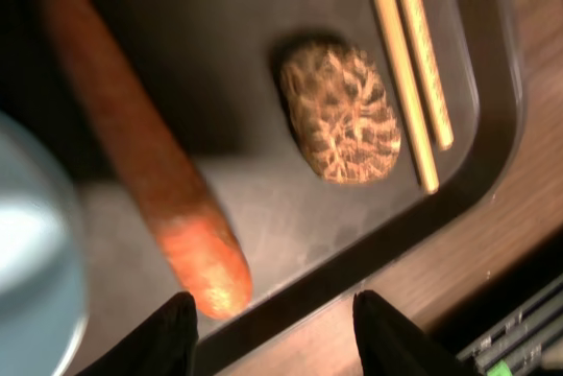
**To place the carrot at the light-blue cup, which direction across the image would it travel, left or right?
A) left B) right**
A)

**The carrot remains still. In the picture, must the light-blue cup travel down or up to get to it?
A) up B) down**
A)

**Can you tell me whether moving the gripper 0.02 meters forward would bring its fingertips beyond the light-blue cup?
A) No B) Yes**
A)

